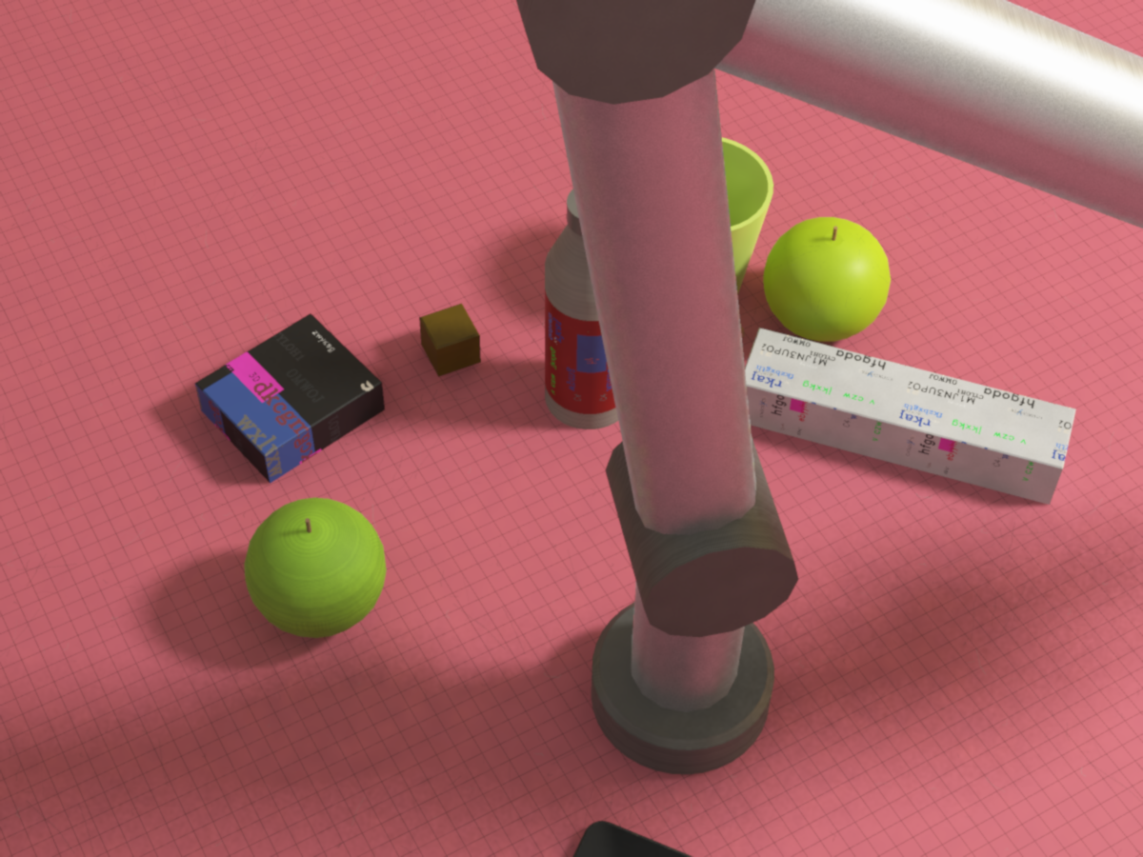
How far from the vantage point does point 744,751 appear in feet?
3.294

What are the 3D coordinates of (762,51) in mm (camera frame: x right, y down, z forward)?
(62, -123, 619)

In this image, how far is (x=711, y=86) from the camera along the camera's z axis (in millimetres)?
656

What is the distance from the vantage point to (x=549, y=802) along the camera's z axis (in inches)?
39.03

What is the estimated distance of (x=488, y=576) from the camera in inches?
42.36

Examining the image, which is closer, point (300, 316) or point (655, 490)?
point (655, 490)

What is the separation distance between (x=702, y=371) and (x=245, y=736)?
0.386 m

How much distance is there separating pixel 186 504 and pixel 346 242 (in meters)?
0.222

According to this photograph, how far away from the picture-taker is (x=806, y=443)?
113.7cm

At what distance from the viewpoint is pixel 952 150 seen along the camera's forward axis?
664mm

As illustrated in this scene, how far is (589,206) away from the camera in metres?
0.693

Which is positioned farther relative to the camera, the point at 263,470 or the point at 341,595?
the point at 263,470

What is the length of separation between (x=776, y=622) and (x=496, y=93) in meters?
0.459

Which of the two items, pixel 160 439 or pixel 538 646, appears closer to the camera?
pixel 538 646

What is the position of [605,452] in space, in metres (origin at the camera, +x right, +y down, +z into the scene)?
(0.020, 0.014, 1.130)

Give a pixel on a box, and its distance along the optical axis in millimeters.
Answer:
[290, 397], 1117 millimeters

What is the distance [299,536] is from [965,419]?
390mm

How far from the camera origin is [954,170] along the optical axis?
1278 millimetres
